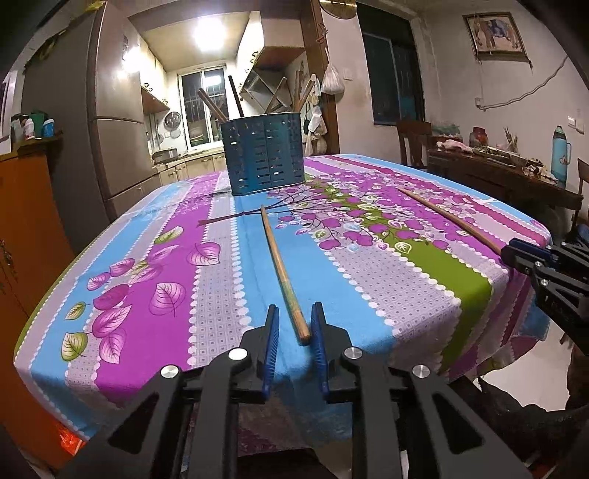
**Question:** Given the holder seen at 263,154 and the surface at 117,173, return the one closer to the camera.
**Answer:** The holder seen at 263,154, it seems.

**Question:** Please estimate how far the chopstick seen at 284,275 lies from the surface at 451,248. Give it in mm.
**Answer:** Around 161 mm, point to point.

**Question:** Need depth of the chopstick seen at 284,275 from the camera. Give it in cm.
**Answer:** 16.7 cm, roughly.

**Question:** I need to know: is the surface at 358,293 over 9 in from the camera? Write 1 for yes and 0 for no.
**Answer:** 0

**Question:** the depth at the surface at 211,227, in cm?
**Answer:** 28.1 cm, roughly.

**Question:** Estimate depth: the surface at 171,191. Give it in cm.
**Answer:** Estimated at 57.9 cm.

